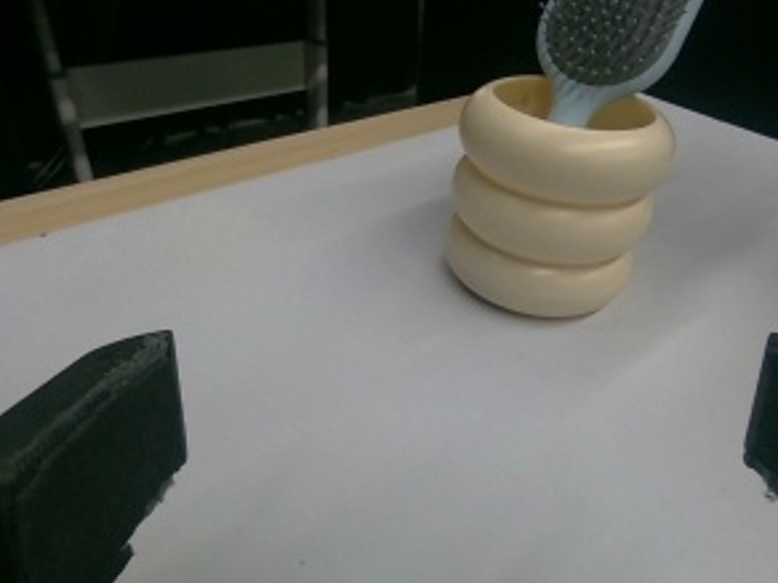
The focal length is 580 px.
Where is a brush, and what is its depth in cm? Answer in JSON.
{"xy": [611, 35], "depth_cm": 26.4}
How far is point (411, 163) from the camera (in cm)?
44.0
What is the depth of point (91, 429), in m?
0.07
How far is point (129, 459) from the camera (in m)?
0.07
